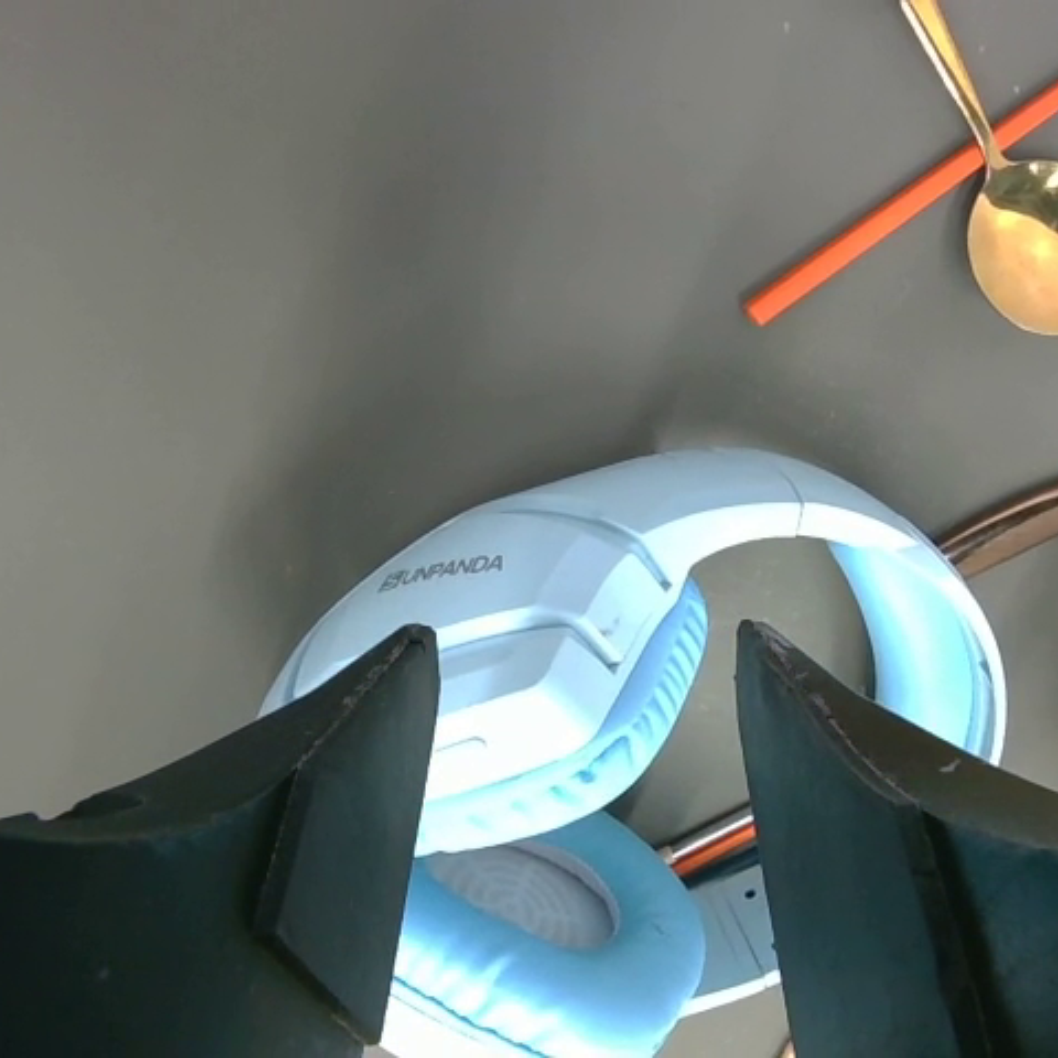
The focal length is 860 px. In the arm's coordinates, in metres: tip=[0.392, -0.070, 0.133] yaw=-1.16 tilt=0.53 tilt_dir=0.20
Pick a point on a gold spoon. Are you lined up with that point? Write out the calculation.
Gold spoon: pixel (1048, 232)
Where the gripper would land: (556, 529)
Gap right in the image ≈ 0.130 m
Gap up in the image ≈ 0.065 m
Image right, in the arm's axes = (cos(yaw), sin(yaw)) = (cos(-1.16), sin(-1.16)) = (0.399, -0.917)
Image up, in the arm's axes = (-sin(yaw), cos(yaw)) = (0.917, 0.399)
Move = gap right × image right + gap up × image up = 0.130 × (0.399, -0.917) + 0.065 × (0.917, 0.399) = (0.111, -0.093) m
New position = tip + move = (0.392, -0.070) + (0.111, -0.093) = (0.503, -0.163) m
Distance to move = √(0.111² + (-0.093)²) = 0.145 m
Lined up (within 0.02 m)? 0.145 ≥ 0.02, so no
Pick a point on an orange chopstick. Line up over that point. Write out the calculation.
Orange chopstick: pixel (783, 292)
Where the gripper would land: (556, 529)
Gap right in the image ≈ 0.068 m
Gap up in the image ≈ 0.049 m
Image right, in the arm's axes = (cos(yaw), sin(yaw)) = (cos(-1.16), sin(-1.16)) = (0.399, -0.917)
Image up, in the arm's axes = (-sin(yaw), cos(yaw)) = (0.917, 0.399)
Move = gap right × image right + gap up × image up = 0.068 × (0.399, -0.917) + 0.049 × (0.917, 0.399) = (0.072, -0.043) m
New position = tip + move = (0.392, -0.070) + (0.072, -0.043) = (0.464, -0.113) m
Distance to move = √(0.072² + (-0.043)²) = 0.084 m
Lined up before the move (within 0.02 m)? 0.084 ≥ 0.02, so no
